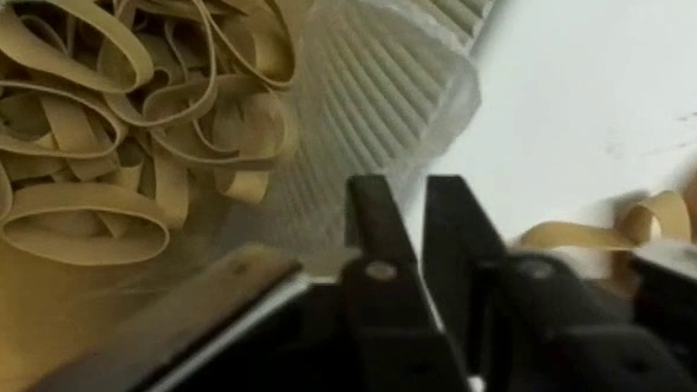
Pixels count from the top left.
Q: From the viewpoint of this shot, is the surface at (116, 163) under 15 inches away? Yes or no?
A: yes
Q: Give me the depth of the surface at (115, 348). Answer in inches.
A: 4.1 inches
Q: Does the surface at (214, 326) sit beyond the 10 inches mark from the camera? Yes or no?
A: no
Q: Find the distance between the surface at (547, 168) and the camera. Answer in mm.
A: 286 millimeters
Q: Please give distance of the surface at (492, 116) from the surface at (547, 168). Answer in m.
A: 0.030 meters
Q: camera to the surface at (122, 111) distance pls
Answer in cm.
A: 26.0 centimeters
